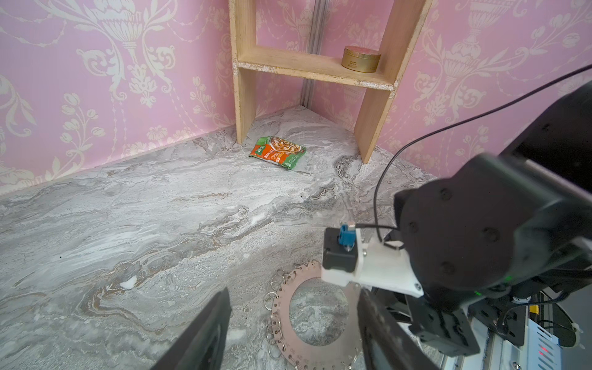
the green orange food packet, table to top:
2 cm
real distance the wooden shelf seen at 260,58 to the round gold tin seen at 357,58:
25 cm
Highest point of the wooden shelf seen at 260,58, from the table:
22 cm
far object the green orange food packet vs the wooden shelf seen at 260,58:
The green orange food packet
